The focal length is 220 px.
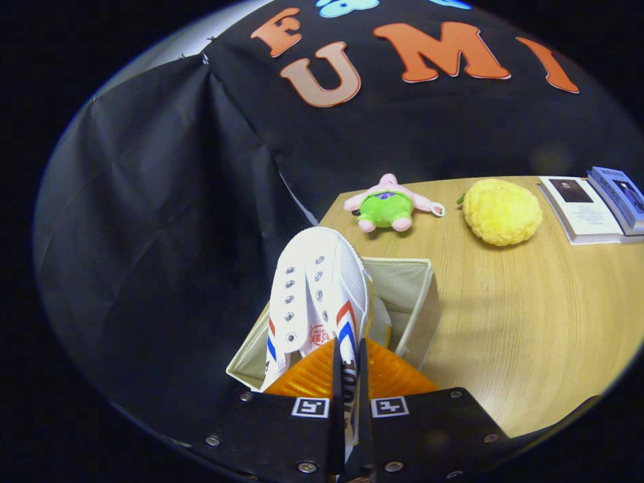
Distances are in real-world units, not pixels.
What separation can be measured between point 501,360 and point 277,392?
0.33 m

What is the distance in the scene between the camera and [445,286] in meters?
0.35

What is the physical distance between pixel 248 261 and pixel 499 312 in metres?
0.91

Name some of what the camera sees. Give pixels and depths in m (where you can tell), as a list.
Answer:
- wooden table (540, 315)
- open beige fabric storage box (416, 295)
- white canvas shoe (317, 295)
- yellow plush ball (501, 211): 0.296 m

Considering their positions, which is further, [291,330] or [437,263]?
[437,263]

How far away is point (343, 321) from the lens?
0.415 ft

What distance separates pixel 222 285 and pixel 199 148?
669 mm

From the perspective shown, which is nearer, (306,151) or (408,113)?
(408,113)

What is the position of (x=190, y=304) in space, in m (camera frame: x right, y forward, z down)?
(-0.521, 0.713, 0.266)

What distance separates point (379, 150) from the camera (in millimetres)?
745

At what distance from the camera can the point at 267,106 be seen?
2.615 ft

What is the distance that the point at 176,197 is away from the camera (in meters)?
0.71

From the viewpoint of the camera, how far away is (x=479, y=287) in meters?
0.31

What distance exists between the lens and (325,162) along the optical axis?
906mm

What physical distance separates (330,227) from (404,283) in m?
0.47

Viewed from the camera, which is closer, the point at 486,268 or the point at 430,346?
the point at 430,346

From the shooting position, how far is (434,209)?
0.49 m

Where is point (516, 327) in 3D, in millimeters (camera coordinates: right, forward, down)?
(299, 217, 155)
